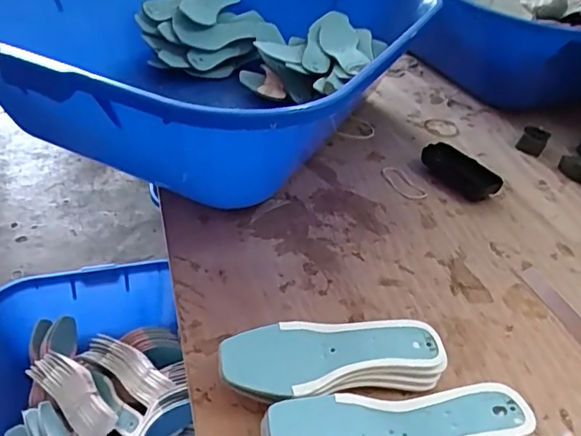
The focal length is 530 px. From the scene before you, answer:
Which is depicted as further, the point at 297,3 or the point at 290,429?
the point at 297,3

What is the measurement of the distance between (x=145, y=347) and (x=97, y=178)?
795 mm

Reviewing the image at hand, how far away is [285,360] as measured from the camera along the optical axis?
41.7 cm

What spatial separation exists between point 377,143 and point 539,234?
0.26m

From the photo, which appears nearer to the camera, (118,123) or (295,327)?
(295,327)

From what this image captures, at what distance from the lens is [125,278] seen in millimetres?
1266

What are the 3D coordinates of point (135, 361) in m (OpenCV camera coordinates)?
(-0.321, 0.298, 1.103)

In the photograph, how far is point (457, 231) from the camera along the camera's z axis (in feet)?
2.08

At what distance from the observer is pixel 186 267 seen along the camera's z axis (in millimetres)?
525

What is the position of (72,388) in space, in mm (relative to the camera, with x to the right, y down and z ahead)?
(-428, 335, 1045)

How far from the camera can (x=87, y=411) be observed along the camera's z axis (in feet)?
3.37

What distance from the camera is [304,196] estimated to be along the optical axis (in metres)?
0.65

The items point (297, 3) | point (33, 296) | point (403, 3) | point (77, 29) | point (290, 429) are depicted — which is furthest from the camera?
point (33, 296)

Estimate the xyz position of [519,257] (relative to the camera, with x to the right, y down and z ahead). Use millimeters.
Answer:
(261, 45, 605)

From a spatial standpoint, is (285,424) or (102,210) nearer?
(285,424)

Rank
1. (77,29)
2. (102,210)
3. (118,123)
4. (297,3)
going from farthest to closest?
(102,210) → (297,3) → (77,29) → (118,123)

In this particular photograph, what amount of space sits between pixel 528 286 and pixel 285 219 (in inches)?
10.75

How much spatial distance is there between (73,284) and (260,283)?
33.04 inches

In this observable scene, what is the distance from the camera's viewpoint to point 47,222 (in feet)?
5.23

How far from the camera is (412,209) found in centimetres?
65.4

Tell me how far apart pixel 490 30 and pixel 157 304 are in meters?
0.92

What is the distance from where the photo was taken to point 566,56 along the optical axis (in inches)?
31.92

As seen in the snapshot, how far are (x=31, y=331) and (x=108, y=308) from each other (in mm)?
168
